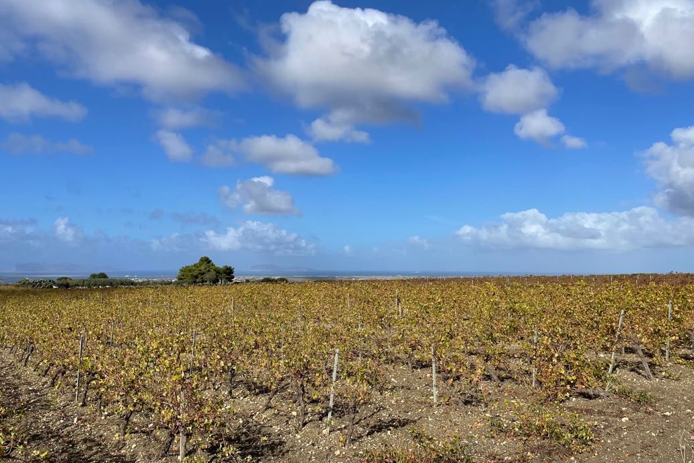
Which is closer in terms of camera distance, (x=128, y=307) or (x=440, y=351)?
(x=440, y=351)

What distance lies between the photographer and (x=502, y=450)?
29.3 ft

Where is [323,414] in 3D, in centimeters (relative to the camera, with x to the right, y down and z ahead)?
(-60, 478, 1136)

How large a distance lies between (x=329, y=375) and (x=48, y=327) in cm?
1347

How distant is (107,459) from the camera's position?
9.80 metres

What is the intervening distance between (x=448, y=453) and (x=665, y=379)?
9.37m

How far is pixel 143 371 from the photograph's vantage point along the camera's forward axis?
9799 millimetres

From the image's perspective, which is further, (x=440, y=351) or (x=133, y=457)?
(x=440, y=351)

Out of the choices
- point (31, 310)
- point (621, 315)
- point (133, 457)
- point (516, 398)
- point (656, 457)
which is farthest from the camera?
point (31, 310)

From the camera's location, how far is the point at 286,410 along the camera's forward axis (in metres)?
11.8

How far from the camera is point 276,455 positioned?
373 inches

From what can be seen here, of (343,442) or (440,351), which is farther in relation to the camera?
(440,351)

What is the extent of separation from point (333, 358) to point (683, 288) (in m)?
21.1

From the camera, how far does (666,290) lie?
2375cm

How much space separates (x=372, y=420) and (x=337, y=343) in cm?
345

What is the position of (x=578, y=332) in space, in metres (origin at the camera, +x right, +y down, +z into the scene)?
(7.58, 3.33, 14.16)

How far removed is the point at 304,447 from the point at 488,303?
11.3m

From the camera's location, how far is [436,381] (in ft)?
43.8

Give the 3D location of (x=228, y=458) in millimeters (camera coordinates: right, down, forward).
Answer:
(-2494, 4791, 9229)

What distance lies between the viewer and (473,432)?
9934 mm

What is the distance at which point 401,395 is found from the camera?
12.5 m

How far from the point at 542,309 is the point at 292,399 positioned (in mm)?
11470

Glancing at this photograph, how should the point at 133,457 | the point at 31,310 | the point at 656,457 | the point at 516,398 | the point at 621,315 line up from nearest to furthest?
the point at 656,457, the point at 133,457, the point at 516,398, the point at 621,315, the point at 31,310
